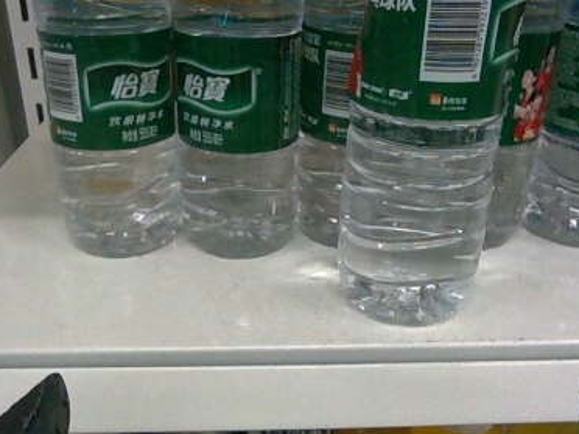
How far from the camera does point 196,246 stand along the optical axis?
0.342 meters

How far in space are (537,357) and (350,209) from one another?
0.343 ft

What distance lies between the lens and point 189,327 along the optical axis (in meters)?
0.277

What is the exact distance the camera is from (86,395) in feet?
0.836

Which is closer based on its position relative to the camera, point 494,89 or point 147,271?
point 494,89

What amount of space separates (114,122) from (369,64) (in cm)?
12.7

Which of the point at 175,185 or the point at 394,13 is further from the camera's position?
the point at 175,185

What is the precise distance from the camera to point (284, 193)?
0.326 meters

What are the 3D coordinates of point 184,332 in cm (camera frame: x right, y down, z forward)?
(-4.7, 5.2, 27.4)

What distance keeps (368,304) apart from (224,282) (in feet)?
0.244

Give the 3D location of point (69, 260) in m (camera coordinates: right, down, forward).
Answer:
(-0.118, 0.024, 0.328)

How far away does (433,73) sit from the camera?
226 millimetres

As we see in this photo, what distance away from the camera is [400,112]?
236 mm

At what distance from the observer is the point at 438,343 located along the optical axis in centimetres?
27.0

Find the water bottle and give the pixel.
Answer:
(433,95)

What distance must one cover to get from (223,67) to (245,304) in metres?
0.110

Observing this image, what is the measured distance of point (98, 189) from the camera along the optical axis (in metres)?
0.312

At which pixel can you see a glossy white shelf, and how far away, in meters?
(284,315), 0.287 meters

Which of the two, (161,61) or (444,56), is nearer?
(444,56)
